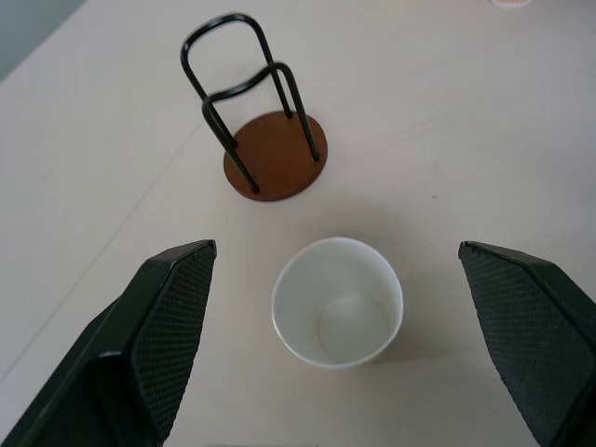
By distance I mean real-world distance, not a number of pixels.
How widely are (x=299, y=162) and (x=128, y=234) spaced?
0.635 ft

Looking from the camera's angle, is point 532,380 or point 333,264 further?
point 333,264

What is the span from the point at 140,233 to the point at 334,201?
20.4cm

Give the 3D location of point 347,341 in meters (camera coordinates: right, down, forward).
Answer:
(0.035, 0.083, 0.261)

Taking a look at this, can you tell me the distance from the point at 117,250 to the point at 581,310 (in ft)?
1.287

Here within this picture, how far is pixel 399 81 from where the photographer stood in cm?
37.2

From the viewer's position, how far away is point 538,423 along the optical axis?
0.070 meters

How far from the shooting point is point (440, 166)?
1.044 ft

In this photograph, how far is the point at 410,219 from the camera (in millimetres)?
304

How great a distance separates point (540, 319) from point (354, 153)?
0.964 ft

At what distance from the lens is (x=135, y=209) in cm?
39.4

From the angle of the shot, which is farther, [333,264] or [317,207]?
[317,207]

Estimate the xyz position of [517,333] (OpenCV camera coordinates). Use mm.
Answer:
(46, 23, 77)

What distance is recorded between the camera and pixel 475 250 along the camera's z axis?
9.7 centimetres

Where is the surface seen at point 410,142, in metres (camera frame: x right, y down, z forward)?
(0.103, -0.077, 0.338)

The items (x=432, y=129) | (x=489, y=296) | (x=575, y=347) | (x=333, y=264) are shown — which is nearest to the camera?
(x=575, y=347)

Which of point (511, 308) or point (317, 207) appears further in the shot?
point (317, 207)

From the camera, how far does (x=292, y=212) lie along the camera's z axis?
0.341 meters

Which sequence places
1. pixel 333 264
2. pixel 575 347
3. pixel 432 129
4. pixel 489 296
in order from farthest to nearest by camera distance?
pixel 432 129 > pixel 333 264 > pixel 489 296 > pixel 575 347

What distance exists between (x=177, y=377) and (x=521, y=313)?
73 mm

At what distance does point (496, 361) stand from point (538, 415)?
0.053 feet

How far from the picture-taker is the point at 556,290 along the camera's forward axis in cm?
6.8

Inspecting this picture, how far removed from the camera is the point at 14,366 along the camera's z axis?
13.91 inches
